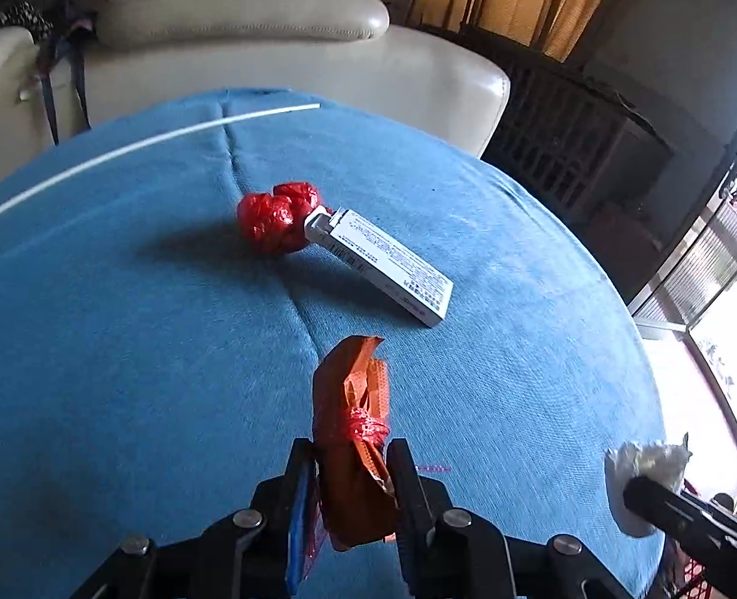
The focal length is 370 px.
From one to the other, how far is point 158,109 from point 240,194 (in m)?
0.349

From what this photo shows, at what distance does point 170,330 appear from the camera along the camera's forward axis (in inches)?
8.50

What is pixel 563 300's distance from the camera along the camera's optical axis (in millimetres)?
358

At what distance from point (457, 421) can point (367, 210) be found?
0.757 feet

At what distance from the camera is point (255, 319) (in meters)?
0.239

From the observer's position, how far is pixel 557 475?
0.694 feet

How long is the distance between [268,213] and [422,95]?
23.67 inches

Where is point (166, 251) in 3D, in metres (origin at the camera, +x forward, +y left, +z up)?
(0.264, 0.161, 0.044)

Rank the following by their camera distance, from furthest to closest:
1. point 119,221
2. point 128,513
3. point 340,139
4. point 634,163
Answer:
point 634,163, point 340,139, point 119,221, point 128,513

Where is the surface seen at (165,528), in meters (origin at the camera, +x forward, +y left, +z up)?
(0.135, 0.100, -0.109)

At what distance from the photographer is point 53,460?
0.440 feet

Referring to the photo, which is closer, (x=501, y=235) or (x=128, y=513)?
(x=128, y=513)

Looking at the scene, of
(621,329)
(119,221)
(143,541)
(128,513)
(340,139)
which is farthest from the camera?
(340,139)

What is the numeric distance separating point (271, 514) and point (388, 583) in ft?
0.389

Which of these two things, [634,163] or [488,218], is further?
[634,163]

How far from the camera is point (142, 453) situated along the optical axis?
0.516ft

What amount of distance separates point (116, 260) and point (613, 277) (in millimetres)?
2072

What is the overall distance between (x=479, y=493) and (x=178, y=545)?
0.181 m

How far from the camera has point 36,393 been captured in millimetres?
155

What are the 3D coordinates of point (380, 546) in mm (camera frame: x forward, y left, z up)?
(158, -8, -125)

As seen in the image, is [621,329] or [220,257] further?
[621,329]

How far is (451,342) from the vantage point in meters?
0.270

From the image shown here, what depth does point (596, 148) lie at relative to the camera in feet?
4.813
